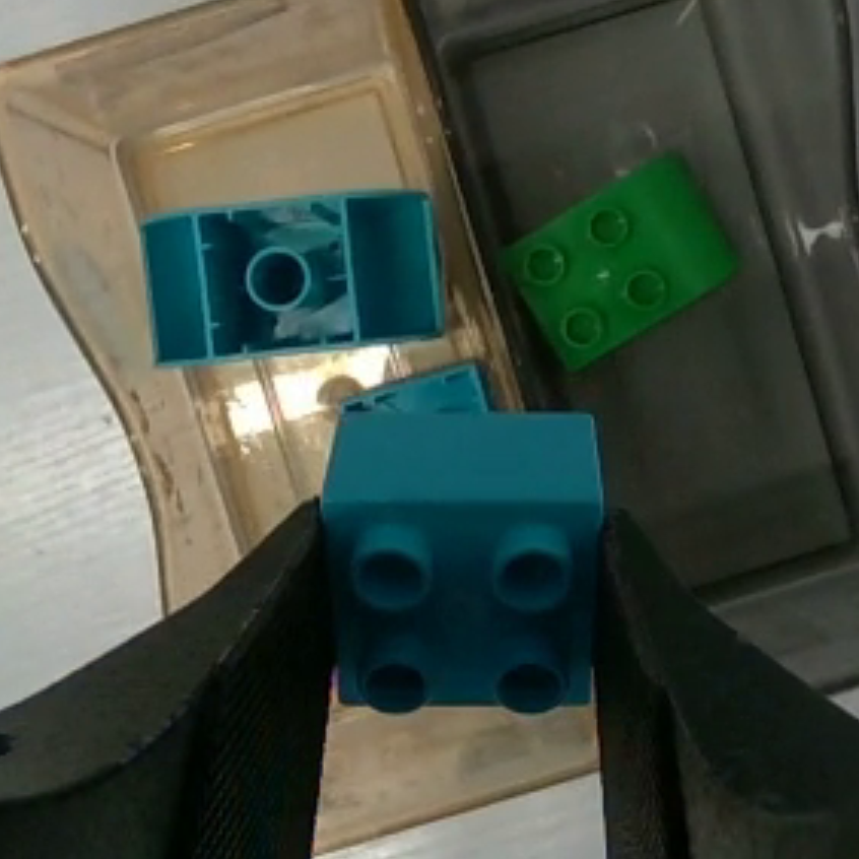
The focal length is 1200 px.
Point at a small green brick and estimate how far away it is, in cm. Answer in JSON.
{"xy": [610, 269], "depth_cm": 26.6}
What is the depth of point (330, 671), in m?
0.135
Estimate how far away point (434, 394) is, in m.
0.249
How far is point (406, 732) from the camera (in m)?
0.268
